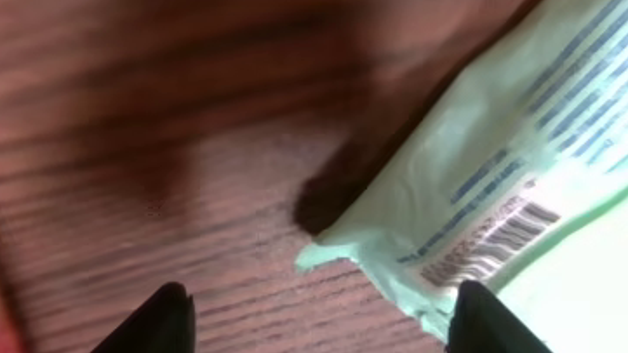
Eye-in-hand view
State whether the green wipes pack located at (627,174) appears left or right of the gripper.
right
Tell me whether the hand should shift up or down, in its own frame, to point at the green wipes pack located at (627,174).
up
